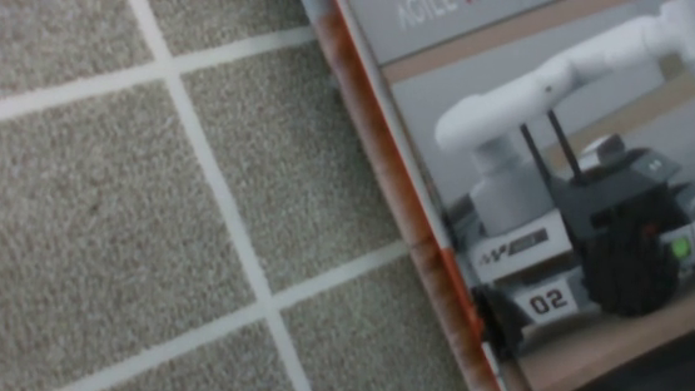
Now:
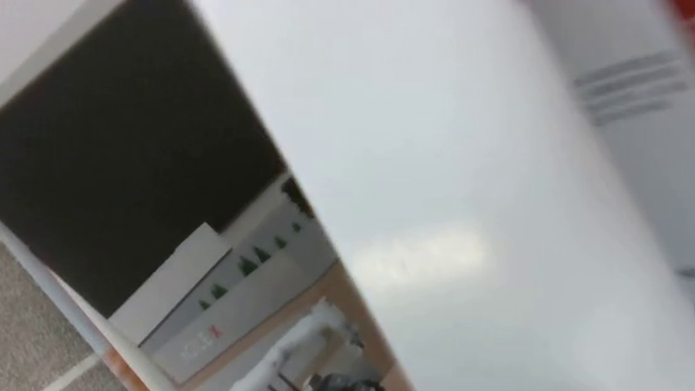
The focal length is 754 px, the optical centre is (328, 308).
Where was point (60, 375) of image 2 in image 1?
[249, 35]
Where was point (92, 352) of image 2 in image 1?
[303, 22]
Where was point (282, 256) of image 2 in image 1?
out of view
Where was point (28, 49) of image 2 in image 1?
out of view
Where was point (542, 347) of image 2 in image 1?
out of view
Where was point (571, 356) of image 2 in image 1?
out of view
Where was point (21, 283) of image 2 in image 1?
out of view
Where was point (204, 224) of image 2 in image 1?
out of view
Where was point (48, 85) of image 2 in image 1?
out of view
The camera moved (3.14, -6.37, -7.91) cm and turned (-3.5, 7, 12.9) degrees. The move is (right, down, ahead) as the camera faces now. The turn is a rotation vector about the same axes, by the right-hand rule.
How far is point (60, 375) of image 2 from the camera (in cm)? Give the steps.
In image 1: (249, 35)
Lens distortion: small
Corrected for the turn = (249, 35) rotated by (3.5, -7, -12.9) degrees = (84, 11)
Parallax in y = 11 − 375 = -364 px
Pixels from centre = 11 − 308 = -297 px
Depth = (focal length × move down − pixels from centre × move ahead) ÷ parallax = (754 × (-6.37) − (-297) × (-7.91)) ÷ (-364) = (-4802.98 − 2349.27) ÷ (-364) = -7152.25 ÷ (-364) = 19.6 cm
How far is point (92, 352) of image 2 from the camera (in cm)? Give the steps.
In image 1: (303, 22)
Lens distortion: small
Corrected for the turn = (303, 22) rotated by (3.5, -7, -12.9) degrees = (137, -13)
Parallax in y = -13 − 352 = -365 px
Pixels from centre = -13 − 308 = -321 px
Depth = (focal length × move down − pixels from centre × move ahead) ÷ parallax = (754 × (-6.37) − (-321) × (-7.91)) ÷ (-365) = (-4802.98 − 2539.11) ÷ (-365) = -7342.09 ÷ (-365) = 20.1 cm
